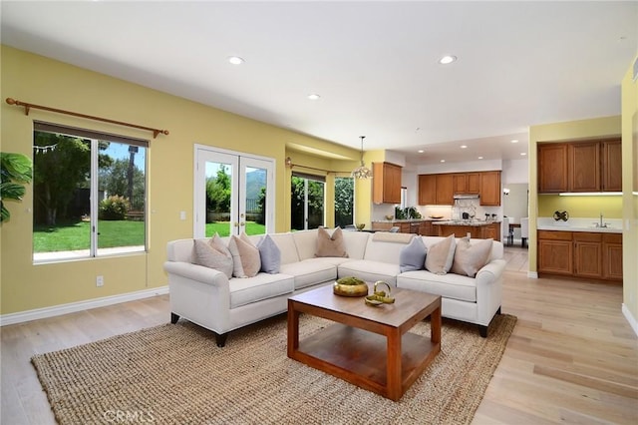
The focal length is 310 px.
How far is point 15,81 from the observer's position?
324 centimetres

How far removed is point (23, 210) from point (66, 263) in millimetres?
714

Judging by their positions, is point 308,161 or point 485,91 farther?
point 308,161

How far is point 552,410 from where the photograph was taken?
1905 millimetres

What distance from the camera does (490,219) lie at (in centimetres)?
920

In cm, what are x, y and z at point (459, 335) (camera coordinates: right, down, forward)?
(135, 118, 299)

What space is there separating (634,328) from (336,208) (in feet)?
21.4

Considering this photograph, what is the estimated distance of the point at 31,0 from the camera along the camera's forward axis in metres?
2.47

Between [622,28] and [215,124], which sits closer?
[622,28]

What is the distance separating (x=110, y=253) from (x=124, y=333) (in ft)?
4.82

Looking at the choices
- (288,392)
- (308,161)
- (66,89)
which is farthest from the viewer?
(308,161)

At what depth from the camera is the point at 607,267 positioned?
17.1 feet

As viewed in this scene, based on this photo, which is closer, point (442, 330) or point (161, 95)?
point (442, 330)

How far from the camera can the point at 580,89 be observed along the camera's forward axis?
401 cm

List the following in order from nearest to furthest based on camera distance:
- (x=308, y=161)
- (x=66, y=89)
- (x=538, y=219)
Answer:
(x=66, y=89), (x=538, y=219), (x=308, y=161)

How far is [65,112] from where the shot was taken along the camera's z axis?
3529mm

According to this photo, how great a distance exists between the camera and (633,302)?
10.8 ft

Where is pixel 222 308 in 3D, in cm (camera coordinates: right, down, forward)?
(-83, 83, 269)

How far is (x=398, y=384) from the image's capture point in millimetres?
1955

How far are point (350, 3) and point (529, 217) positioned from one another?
5195 mm

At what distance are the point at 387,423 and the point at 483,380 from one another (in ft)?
2.96

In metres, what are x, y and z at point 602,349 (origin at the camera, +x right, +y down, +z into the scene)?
(2.50, 1.21, 2.75)

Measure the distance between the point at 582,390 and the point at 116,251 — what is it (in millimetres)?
4927
